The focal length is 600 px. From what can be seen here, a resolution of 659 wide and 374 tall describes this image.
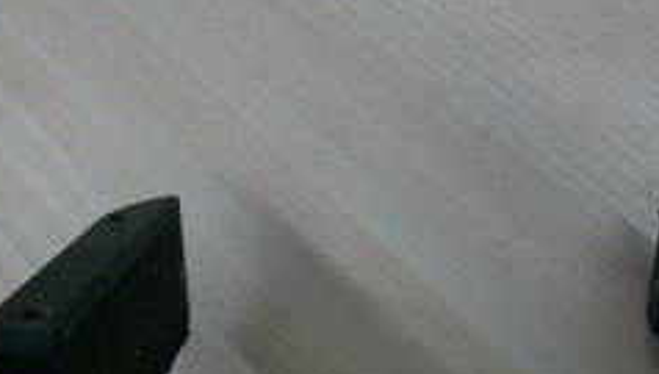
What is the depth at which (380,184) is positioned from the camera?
11.5 centimetres

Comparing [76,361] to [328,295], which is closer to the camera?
[76,361]

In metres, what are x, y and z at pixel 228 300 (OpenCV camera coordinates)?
(-0.019, 0.022, 0.118)

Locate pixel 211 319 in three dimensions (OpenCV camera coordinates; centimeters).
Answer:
(-2.3, 2.6, 11.8)

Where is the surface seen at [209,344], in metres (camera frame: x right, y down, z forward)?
(-0.023, 0.030, 0.117)

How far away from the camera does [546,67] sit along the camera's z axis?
11.3cm

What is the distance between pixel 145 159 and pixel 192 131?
11 millimetres

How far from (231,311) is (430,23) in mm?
69

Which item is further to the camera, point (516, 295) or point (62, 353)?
point (516, 295)

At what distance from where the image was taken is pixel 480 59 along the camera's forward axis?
11.6 centimetres

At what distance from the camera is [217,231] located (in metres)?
0.121

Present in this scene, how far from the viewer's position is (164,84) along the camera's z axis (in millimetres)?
129

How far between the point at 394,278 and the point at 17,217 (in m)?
0.080

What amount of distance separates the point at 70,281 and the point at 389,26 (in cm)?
7.9

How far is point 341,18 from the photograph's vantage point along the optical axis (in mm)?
123

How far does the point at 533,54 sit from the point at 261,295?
70mm

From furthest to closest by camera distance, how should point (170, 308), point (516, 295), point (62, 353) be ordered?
point (516, 295), point (170, 308), point (62, 353)

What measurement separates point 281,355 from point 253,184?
0.034 m

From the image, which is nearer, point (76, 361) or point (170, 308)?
point (76, 361)

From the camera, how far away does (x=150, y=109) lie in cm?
12.8

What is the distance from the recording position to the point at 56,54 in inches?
5.33

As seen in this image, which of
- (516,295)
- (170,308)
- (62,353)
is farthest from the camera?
(516,295)

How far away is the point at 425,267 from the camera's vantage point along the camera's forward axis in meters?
0.111
